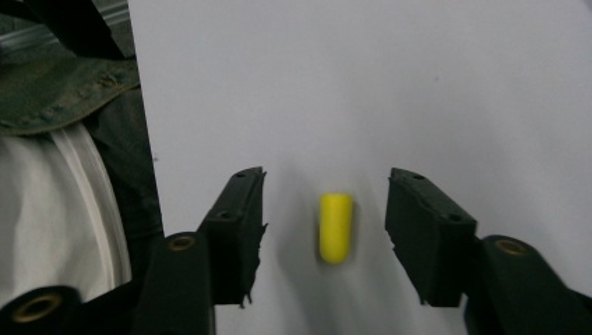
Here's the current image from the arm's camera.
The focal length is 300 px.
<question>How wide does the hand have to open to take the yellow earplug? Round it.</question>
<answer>1 centimetre</answer>
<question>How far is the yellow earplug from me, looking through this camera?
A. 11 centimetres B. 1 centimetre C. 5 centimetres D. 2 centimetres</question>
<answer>A. 11 centimetres</answer>
